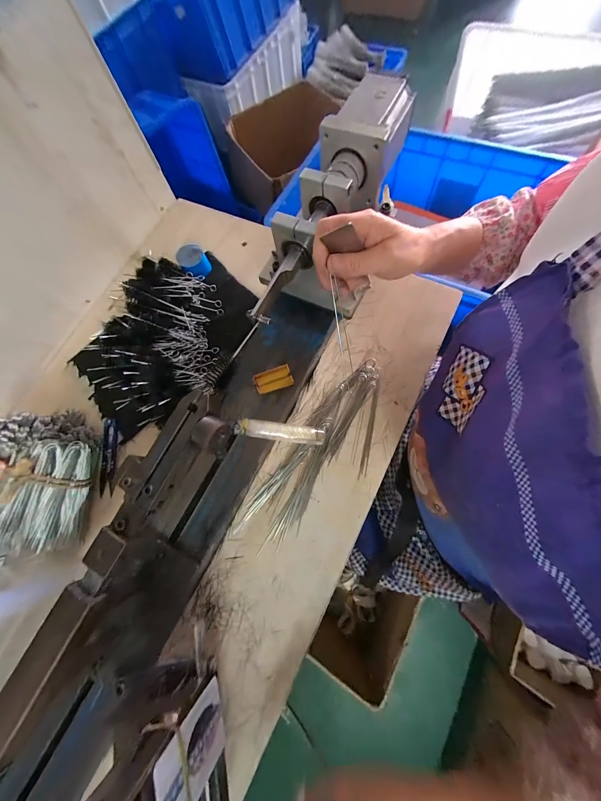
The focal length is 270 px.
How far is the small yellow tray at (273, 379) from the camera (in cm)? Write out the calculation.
Edges: (254, 387), (291, 373)
True span ≈ 5.5 cm
Span in pixels = √((291 - 254)² + (387 - 373)²) = 40 px
Depth = focal length × true span / span in pixels = 270 × 5.5 / 40 = 37.1 cm
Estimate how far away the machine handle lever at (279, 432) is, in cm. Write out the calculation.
Edges: (234, 426), (324, 438)
True span ≈ 9.4 cm
Span in pixels = √((324 - 234)² + (438 - 426)²) = 91 px
Depth = focal length × true span / span in pixels = 270 × 9.4 / 91 = 27.9 cm
